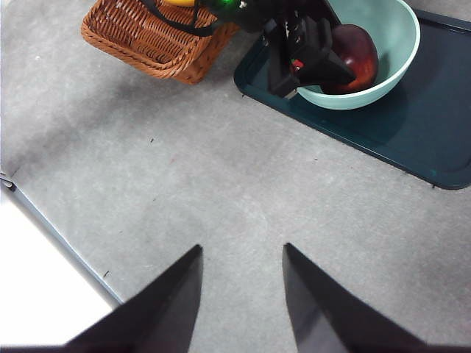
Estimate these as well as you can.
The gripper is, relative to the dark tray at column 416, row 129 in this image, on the left.
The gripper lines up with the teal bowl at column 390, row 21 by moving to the right.
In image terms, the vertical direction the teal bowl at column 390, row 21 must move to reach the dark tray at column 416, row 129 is down.
